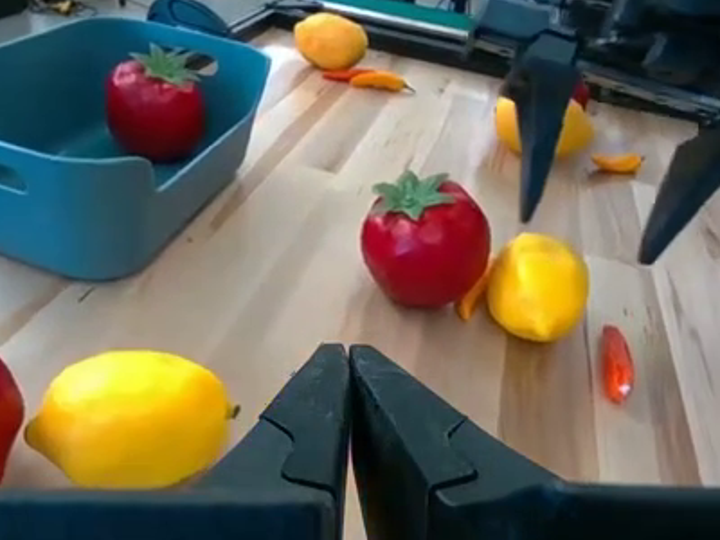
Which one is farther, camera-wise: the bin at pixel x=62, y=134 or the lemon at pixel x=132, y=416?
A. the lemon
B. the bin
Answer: B
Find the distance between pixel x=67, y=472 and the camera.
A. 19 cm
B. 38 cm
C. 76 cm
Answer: A
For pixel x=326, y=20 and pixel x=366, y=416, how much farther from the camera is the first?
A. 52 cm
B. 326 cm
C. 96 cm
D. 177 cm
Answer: A
